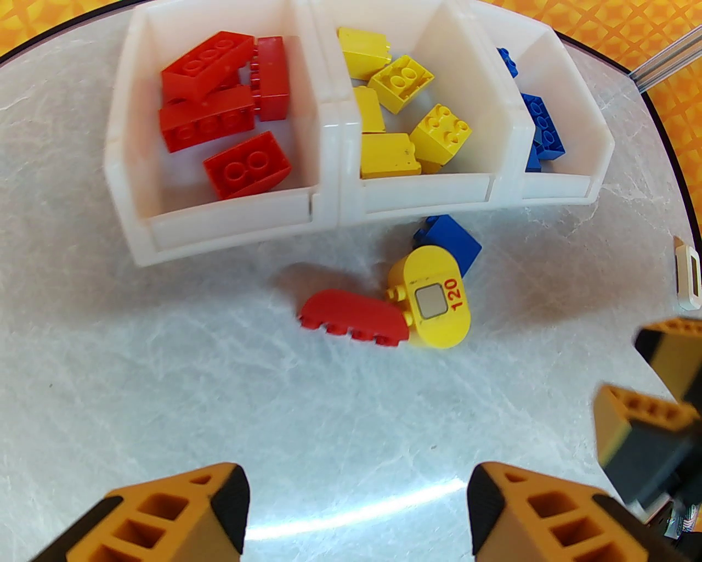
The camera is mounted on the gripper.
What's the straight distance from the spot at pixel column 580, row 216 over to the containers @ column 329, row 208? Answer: 25.8cm
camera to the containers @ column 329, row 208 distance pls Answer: 20.1cm
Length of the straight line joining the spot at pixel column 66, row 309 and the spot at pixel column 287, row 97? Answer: 20.9cm
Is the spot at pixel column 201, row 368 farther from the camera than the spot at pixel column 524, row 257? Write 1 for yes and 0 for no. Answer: 0
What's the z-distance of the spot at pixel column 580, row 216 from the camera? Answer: 29.9cm
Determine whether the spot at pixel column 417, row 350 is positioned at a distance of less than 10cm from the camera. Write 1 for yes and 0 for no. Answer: 0
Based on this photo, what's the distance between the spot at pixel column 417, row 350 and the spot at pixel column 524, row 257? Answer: 12.2cm
